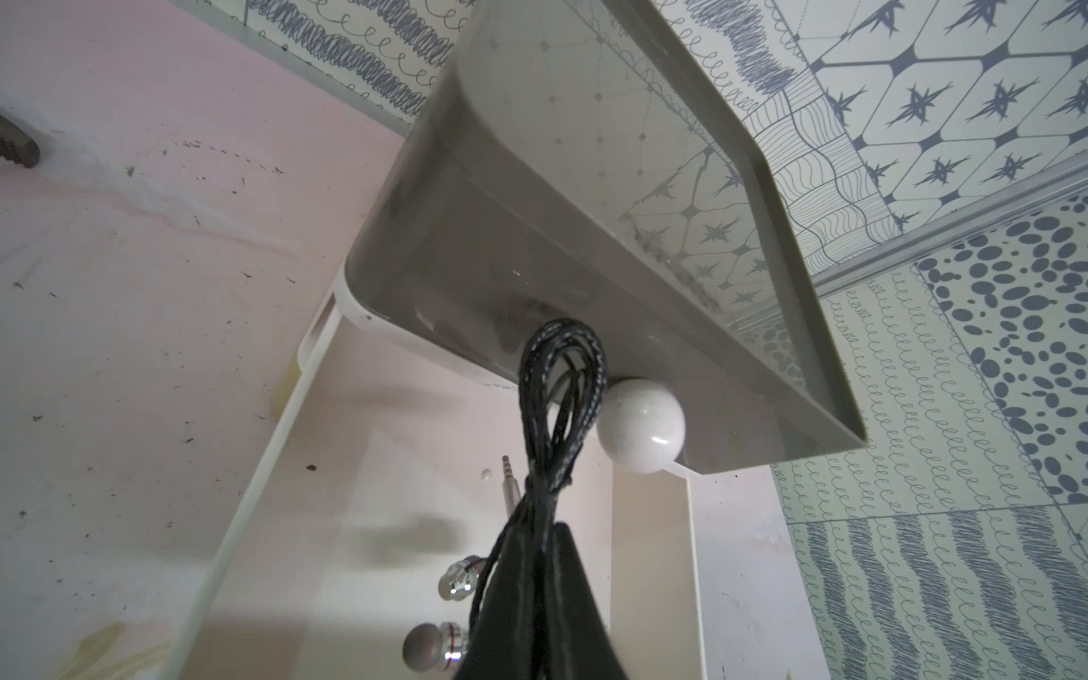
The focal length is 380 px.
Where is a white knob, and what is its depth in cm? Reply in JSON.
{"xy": [640, 421], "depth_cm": 11.9}
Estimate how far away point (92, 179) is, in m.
0.201
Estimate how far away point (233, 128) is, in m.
0.258
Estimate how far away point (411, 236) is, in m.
0.090
